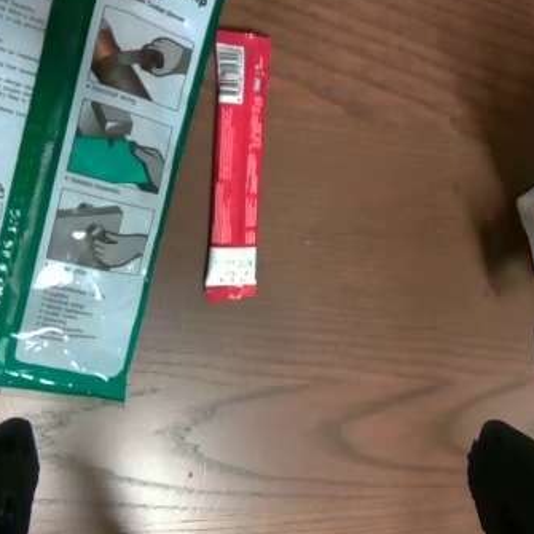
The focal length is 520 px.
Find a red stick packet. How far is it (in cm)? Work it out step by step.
Position in the image: (243, 47)
Edges: (233, 298), (244, 32)
Span in the image = √((244 − 233)² + (298 − 32)²) = 266 px
Physical span ≈ 15.5 cm
Depth = focal length × physical span / span in the image = 520 × 15.5 / 266 = 30.3 cm
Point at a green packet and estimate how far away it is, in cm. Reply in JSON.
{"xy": [62, 59], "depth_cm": 25.9}
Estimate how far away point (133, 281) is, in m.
0.294
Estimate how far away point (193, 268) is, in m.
0.318
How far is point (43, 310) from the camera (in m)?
0.280
